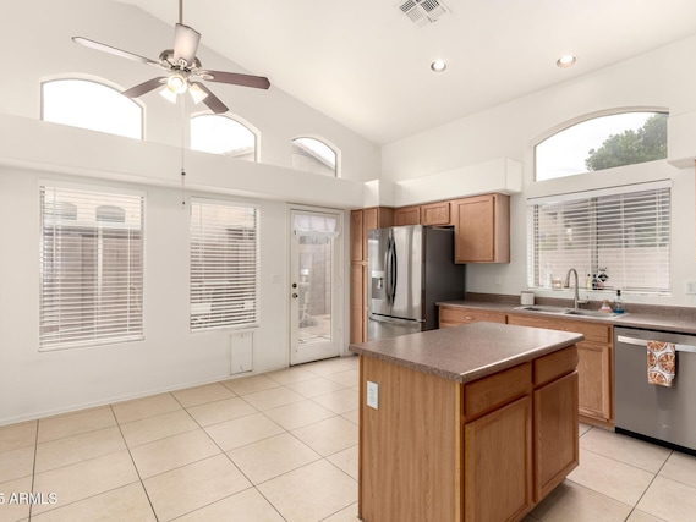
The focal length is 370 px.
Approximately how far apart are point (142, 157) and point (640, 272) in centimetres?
508

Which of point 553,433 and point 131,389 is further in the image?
point 131,389

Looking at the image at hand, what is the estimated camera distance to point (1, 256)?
345 centimetres

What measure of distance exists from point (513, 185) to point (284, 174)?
110 inches

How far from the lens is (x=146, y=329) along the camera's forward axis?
4168 millimetres

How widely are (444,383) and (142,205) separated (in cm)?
385

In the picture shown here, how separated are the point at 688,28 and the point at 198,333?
5.72 m

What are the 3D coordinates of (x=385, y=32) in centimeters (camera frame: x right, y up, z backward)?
(39, 230, -373)

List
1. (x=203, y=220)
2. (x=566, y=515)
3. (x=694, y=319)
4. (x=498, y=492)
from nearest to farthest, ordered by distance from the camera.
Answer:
(x=498, y=492) < (x=566, y=515) < (x=694, y=319) < (x=203, y=220)

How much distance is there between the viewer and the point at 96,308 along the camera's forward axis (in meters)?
3.93

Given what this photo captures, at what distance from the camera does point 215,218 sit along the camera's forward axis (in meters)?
4.66

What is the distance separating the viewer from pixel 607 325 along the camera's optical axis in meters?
3.09

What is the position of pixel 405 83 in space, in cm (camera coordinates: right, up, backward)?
(70, 214, -447)

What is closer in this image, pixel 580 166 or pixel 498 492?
pixel 498 492

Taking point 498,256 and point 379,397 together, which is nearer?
point 379,397

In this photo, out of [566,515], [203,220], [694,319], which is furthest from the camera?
[203,220]

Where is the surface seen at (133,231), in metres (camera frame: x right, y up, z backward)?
(-2.31, 0.32, -4.13)

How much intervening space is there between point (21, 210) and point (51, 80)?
1.31 meters

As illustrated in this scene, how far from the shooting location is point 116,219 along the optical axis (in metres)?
4.01

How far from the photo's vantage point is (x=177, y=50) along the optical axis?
2.49 metres

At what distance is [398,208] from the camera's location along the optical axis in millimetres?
5537

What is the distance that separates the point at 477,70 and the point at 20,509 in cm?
521

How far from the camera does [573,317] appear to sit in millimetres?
3286
